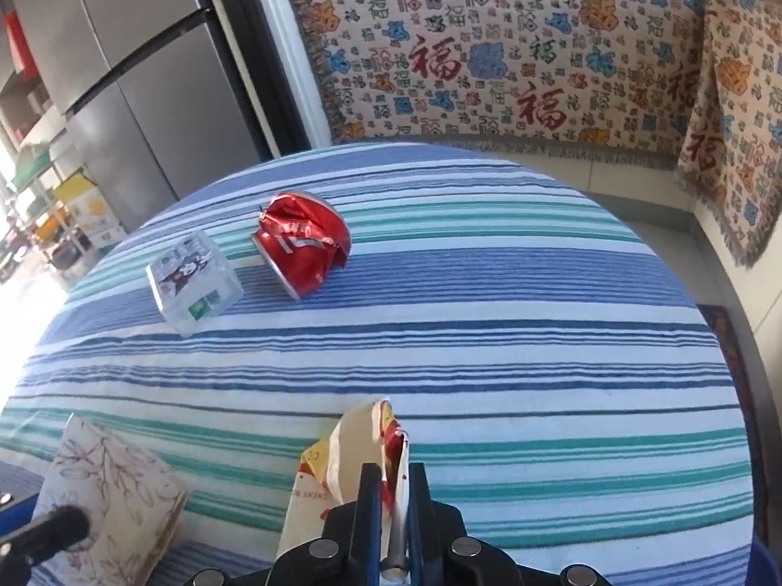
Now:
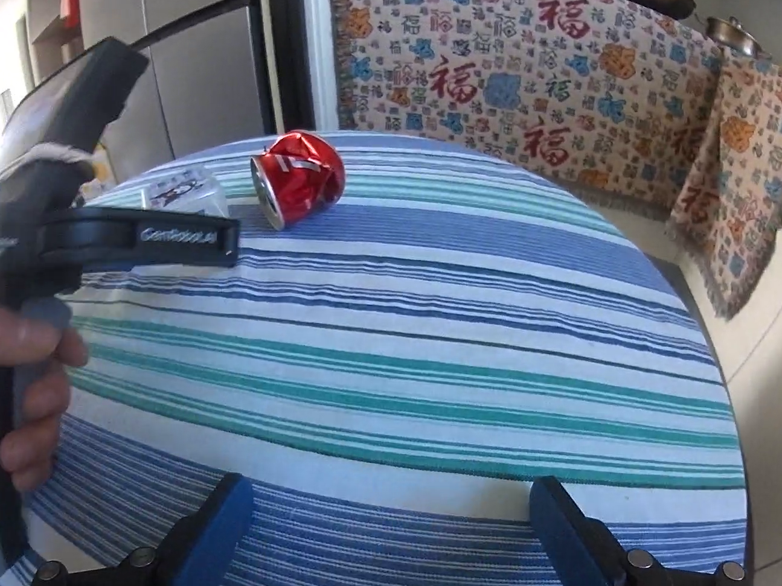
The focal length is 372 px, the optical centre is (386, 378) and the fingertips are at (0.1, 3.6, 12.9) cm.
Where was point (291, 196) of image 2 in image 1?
[300, 276]
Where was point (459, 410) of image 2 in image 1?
[491, 490]
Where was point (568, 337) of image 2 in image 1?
[588, 390]
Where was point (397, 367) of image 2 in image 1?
[433, 454]
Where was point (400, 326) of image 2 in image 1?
[431, 407]
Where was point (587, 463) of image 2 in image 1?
[604, 522]
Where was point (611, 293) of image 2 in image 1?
[628, 323]
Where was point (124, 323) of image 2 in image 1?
[168, 426]
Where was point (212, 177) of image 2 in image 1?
[215, 248]
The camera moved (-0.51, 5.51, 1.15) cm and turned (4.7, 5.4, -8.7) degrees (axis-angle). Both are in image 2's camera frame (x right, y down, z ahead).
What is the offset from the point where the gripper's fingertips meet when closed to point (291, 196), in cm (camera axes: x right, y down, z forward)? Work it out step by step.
In image 1: (300, 276)
Lens distortion: too large to triangulate
Depth ≈ 19.4 cm
Right of the camera ≈ -5.6 cm
Down from the camera ≈ -10.6 cm
From the fingertips = (right, down, depth) - fingertips = (-5.6, -10.6, 19.4) - (0.1, 3.6, 12.9) = (-5.7, -14.2, 6.5) cm
If I closed now, would that point be between the fingertips? no
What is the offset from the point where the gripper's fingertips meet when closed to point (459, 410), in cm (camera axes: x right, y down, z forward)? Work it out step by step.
In image 1: (491, 490)
Lens distortion: small
Corrected for the turn = (491, 490) rotated by (-4.7, -5.4, 8.7) degrees = (436, 534)
Disparity in y = 534 - 410 = 124 px
Pixels from centre = 534 - 378 = 156 px
Depth = (focal length × move down - pixels from centre × move ahead) / disparity = (372 × 5.51 - 156 × 1.15) / 124 = (2049.72 - 179.4) / 124 = 1870.32 / 124 = 15.1 cm
Right of the camera = (x - centre x) × depth / focal length = (459 - 386) × 15.1 / 372 = 3.0 cm
Down from the camera = (y - centre y) × depth / focal length = (410 - 378) × 15.1 / 372 = 1.3 cm
From the fingertips = (right, down, depth) - fingertips = (3.0, 1.3, 15.1) - (0.1, 3.6, 12.9) = (2.9, -2.3, 2.2) cm
If I closed now, would that point be between the fingertips? no
